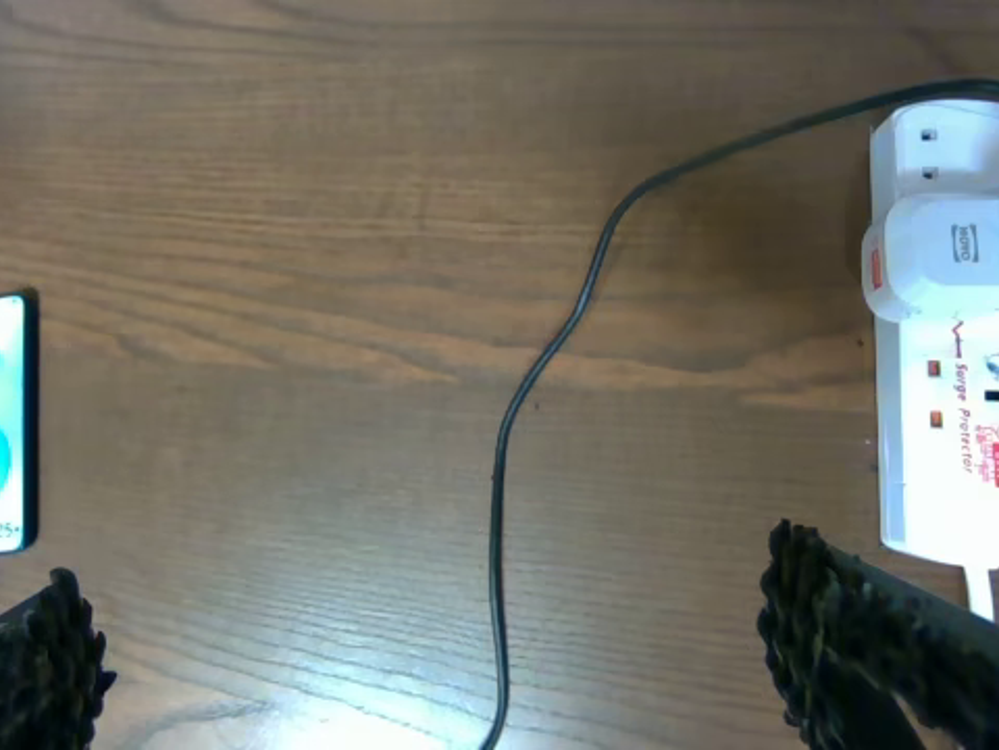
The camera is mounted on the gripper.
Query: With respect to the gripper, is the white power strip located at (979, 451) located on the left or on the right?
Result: right
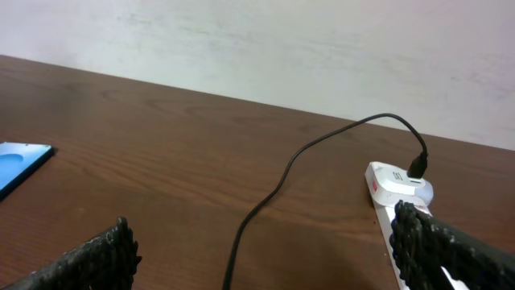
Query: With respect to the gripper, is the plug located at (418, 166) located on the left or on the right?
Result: right
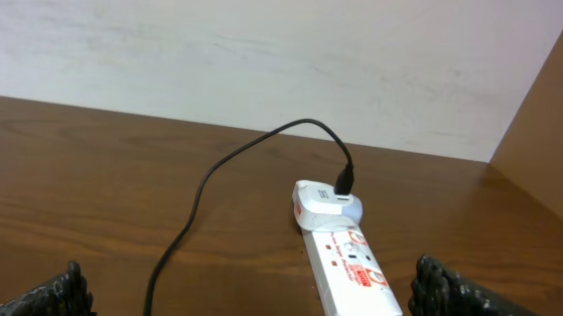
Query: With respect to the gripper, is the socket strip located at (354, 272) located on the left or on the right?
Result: right
